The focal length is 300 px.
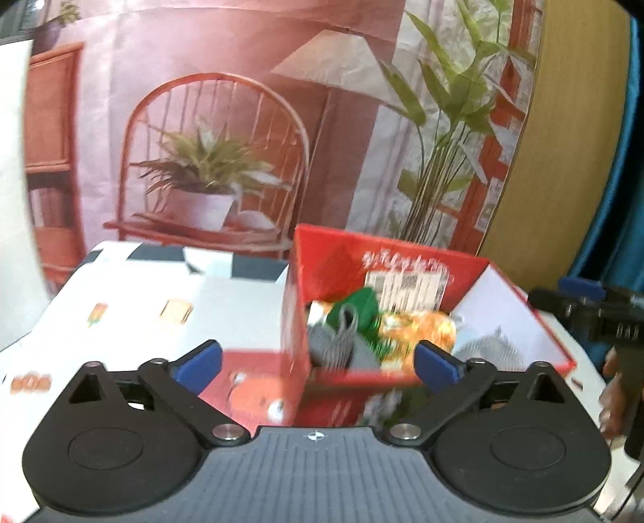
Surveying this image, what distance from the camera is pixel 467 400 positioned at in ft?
0.22

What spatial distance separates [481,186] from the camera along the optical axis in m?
0.64

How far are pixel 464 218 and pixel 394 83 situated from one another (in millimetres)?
379

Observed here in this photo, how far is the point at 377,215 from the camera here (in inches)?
26.24

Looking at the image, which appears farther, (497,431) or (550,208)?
(550,208)

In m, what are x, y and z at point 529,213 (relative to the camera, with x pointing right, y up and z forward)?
(0.581, 0.154, 0.636)

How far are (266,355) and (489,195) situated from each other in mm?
662

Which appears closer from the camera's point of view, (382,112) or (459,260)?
(459,260)

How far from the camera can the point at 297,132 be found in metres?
0.55

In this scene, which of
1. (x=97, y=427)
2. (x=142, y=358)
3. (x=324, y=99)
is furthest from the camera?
(x=324, y=99)

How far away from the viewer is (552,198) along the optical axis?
0.59m

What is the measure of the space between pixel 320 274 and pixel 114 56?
2.002 feet

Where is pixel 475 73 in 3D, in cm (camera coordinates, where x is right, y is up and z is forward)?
(36.2, 44.2, 48.4)

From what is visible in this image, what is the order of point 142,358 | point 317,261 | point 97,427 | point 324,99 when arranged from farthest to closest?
point 324,99 > point 317,261 > point 142,358 > point 97,427

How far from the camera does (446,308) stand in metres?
0.44

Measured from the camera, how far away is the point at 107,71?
1.313 feet

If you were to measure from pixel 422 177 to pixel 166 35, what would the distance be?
632mm

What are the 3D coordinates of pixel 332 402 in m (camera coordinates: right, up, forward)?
(0.013, -0.090, 0.189)

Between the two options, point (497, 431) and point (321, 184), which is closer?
point (497, 431)

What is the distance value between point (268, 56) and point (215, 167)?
0.823 ft

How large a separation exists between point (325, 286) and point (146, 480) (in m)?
0.37

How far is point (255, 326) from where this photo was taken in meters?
0.38

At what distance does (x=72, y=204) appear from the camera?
0.54 meters
